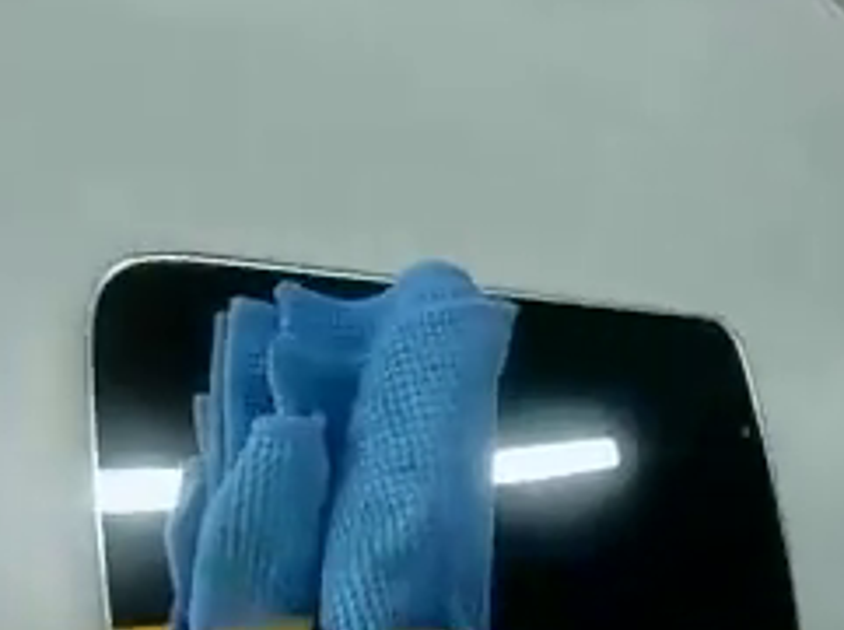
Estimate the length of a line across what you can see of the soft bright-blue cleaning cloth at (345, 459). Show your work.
Physical size ≈ 5.3 cm
Endpoints: (200, 448), (487, 471)
Size in pixels = √((487 - 200)² + (471 - 448)²) = 288 px
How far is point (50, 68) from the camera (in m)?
0.16
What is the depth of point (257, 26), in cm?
19.7
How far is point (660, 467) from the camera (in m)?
0.21
